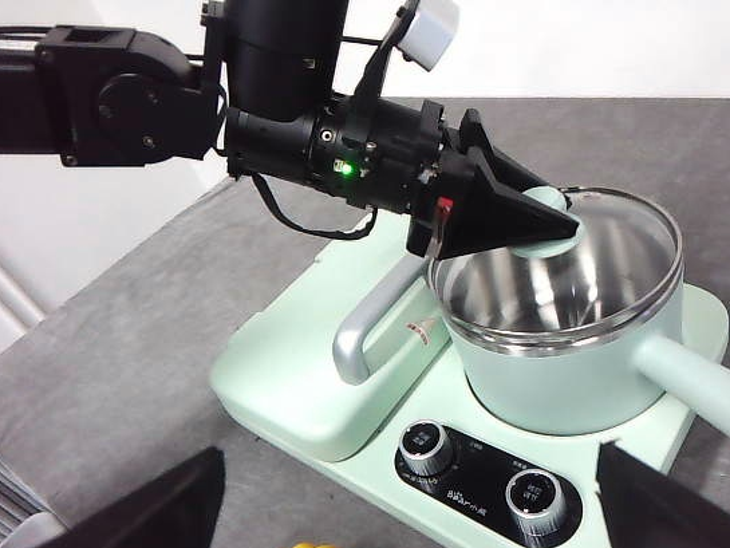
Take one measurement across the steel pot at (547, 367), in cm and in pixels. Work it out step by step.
Actual size ≈ 13.1 cm
Edge pixels: (504, 420), (681, 308)
Apparent size = √((681 - 504)² + (420 - 308)²) = 209 px
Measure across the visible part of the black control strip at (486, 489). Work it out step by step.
Actual size ≈ 4.9 cm
Edge pixels: (472, 519), (505, 451)
Apparent size = √((505 - 472)² + (519 - 451)²) = 76 px
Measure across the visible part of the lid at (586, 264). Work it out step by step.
Actual size ≈ 14.8 cm
Edge pixels: (463, 333), (671, 217)
Apparent size = √((671 - 463)² + (333 - 217)²) = 238 px
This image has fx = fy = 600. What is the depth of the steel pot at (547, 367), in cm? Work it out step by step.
Depth = focal length × actual size / apparent size = 600 × 13.1 / 209 = 37.6 cm
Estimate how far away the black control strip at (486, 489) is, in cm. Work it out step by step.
Depth = focal length × actual size / apparent size = 600 × 4.9 / 76 = 38.7 cm
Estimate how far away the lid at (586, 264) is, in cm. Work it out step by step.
Depth = focal length × actual size / apparent size = 600 × 14.8 / 238 = 37.3 cm
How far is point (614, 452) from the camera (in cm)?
11.5
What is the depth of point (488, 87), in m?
0.915
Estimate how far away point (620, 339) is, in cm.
33.8
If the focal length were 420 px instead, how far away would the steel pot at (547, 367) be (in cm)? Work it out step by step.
Depth = focal length × actual size / apparent size = 420 × 13.1 / 209 = 26.3 cm
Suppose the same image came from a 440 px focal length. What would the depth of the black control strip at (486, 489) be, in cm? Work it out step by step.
Depth = focal length × actual size / apparent size = 440 × 4.9 / 76 = 28.4 cm
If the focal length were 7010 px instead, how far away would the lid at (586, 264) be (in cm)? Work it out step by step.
Depth = focal length × actual size / apparent size = 7010 × 14.8 / 238 = 435.9 cm
